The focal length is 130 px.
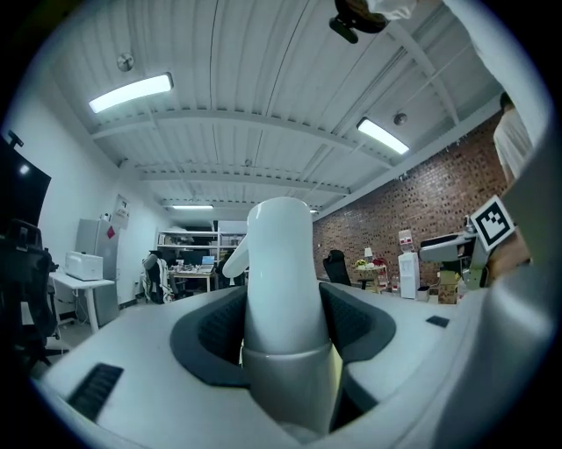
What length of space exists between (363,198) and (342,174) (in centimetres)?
88.5

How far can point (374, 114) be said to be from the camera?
54.67 inches

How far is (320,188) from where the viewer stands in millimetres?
3307

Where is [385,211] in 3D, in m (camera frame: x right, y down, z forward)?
(2.280, -0.246, 2.530)

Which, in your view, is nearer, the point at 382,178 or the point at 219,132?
the point at 219,132

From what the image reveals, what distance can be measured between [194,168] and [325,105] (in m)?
2.582

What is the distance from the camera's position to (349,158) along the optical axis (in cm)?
239.2

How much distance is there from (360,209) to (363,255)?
1201 mm

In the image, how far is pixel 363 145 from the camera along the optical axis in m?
2.039

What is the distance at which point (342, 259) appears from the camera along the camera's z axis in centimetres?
179.9

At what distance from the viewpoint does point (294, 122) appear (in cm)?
165.3

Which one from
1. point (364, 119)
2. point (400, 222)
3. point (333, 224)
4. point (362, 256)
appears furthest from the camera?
point (333, 224)

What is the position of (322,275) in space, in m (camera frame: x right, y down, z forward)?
(1.394, 1.854, 4.344)

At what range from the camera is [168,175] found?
222.4 cm

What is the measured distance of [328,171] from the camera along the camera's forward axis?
9.205 feet

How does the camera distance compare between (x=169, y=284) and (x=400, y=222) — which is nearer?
(x=169, y=284)

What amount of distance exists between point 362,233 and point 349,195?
1.162 m
